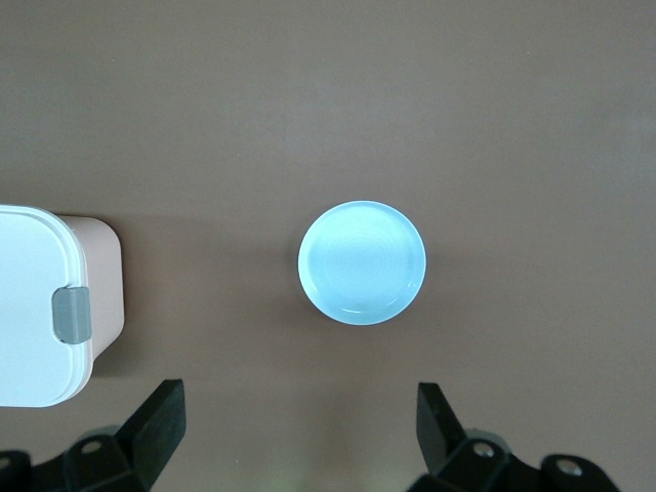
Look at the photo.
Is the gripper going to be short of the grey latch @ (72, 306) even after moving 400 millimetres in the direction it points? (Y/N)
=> N.
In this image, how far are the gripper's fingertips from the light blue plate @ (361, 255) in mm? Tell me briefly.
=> About 430 millimetres straight-line.
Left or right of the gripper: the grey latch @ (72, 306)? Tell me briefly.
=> Left.
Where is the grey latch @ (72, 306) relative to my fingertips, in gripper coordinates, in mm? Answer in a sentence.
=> The gripper should go 273 millimetres to the left, 38 millimetres down and 273 millimetres forward.
